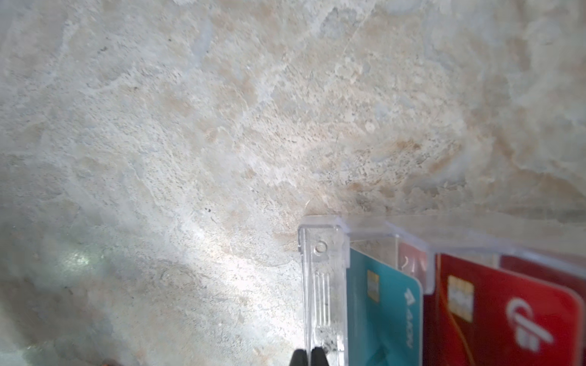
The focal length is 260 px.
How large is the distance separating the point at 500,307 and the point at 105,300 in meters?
0.251

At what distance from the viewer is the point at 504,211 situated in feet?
0.418

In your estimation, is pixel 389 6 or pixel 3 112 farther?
pixel 3 112

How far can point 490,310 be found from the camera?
62 millimetres

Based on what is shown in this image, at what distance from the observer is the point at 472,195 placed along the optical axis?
0.131 meters

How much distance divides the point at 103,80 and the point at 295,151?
0.474 feet

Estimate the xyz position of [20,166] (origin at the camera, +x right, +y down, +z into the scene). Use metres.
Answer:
(-0.216, -0.011, 0.216)

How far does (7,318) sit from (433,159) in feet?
1.212

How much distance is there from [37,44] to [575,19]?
32.4 cm

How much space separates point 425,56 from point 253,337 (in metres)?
0.188

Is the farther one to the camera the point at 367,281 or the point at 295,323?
the point at 295,323

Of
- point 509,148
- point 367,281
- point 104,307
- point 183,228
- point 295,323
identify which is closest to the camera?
point 367,281

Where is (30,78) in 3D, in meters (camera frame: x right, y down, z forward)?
(-0.194, -0.071, 0.209)

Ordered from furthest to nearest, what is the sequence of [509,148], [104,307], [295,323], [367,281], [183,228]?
[104,307] → [183,228] → [295,323] → [509,148] → [367,281]

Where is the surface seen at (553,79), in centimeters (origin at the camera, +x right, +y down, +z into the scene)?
(12.4, -4.6, 12.3)

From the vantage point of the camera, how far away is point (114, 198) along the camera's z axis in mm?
193

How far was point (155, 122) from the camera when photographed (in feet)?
0.597

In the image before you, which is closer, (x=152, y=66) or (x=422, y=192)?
(x=422, y=192)

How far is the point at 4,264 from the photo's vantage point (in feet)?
0.741

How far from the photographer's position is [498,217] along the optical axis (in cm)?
12.8

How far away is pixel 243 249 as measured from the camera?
167 mm

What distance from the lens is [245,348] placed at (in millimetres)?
167
